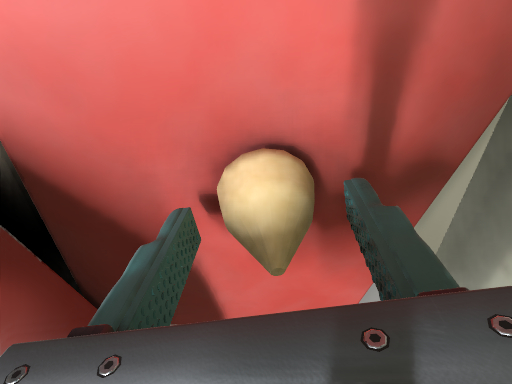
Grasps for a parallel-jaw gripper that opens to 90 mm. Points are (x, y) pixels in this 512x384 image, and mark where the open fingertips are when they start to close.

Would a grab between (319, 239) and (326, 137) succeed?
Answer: No

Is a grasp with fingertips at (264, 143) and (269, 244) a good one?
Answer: Yes

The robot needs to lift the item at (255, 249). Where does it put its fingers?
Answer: [[177, 217], [357, 204]]

